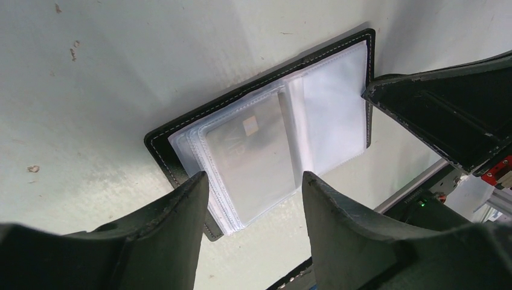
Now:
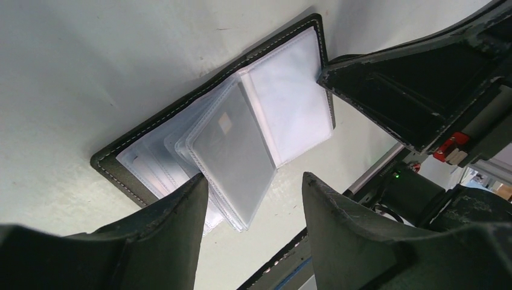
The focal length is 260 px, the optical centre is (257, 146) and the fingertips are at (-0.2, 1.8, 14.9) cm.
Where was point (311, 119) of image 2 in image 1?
[347, 133]
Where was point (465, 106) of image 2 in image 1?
out of view
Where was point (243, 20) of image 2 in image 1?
[305, 27]
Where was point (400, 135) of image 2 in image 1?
[447, 153]
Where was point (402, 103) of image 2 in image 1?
[450, 122]
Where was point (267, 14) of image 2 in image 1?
[326, 25]
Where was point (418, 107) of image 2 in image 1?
[470, 127]
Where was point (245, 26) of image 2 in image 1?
[305, 33]
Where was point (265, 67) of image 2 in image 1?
[317, 74]
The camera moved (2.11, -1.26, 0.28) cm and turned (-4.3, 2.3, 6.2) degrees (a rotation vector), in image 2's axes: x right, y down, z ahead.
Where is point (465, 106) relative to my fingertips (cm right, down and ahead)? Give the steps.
Same point in image 1: out of view, so can't triangulate
Estimated depth ≈ 13.2 cm
Right of the camera = (x − centre x) × depth ÷ focal length = (465 − 257) × 13.2 ÷ 260 = 10.6 cm
Down from the camera = (y − centre y) × depth ÷ focal length = (106 − 146) × 13.2 ÷ 260 = -2.0 cm
From the fingertips = (right, down, depth) − fingertips = (10.6, -2.0, 13.2) − (-0.2, 1.8, 14.9) = (10.8, -3.8, -1.7) cm
Between the fingers? no
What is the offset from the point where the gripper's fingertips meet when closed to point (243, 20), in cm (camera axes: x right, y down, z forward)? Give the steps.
Same point in image 1: (305, 27)
Lens distortion: small
With the camera's turn undone = (305, 27) rotated by (4.3, -2.3, -6.2) degrees = (281, -1)
Shift in x = 281 − 243 = 38 px
Pixels from centre = 281 − 257 = 24 px
Depth = (focal length × move right − pixels from centre × move ahead) ÷ shift = (260 × 2.11 − 24 × 0.28) ÷ 38 = (548.6 − 6.72) ÷ 38 = 541.88 ÷ 38 = 14.3 cm
Right of the camera = (x − centre x) × depth ÷ focal length = (243 − 257) × 14.3 ÷ 260 = -0.8 cm
Down from the camera = (y − centre y) × depth ÷ focal length = (20 − 146) × 14.3 ÷ 260 = -6.9 cm
From the fingertips = (right, down, depth) − fingertips = (-0.8, -6.9, 14.3) − (-0.2, 1.8, 14.9) = (-0.6, -8.7, -0.6) cm
Between the fingers? no
